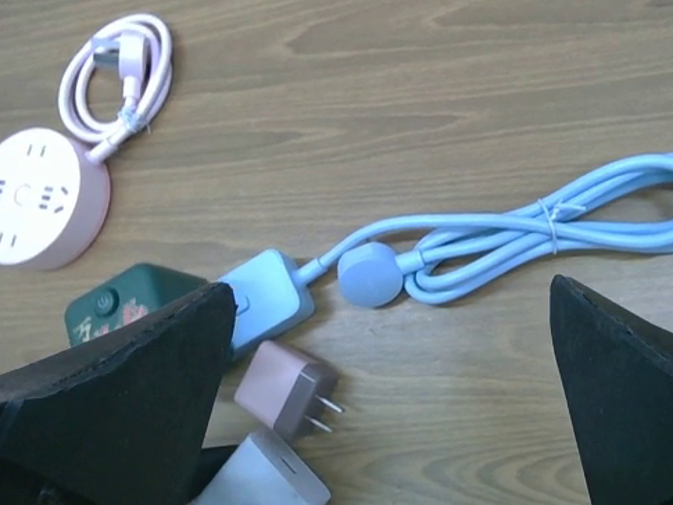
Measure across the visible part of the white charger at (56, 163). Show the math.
Real size ~ 20.3 cm
Opposite edges: (6, 263), (131, 16)
Size in pixels = sqrt((131 - 6)**2 + (263 - 16)**2) = 277 px
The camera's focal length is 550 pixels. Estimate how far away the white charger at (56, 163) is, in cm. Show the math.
Depth = focal length * real size / size in pixels = 550 * 20.3 / 277 = 40.3 cm
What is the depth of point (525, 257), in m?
0.295
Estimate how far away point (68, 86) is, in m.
0.422
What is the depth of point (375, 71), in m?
0.369
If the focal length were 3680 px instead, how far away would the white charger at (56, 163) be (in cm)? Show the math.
Depth = focal length * real size / size in pixels = 3680 * 20.3 / 277 = 269.7 cm
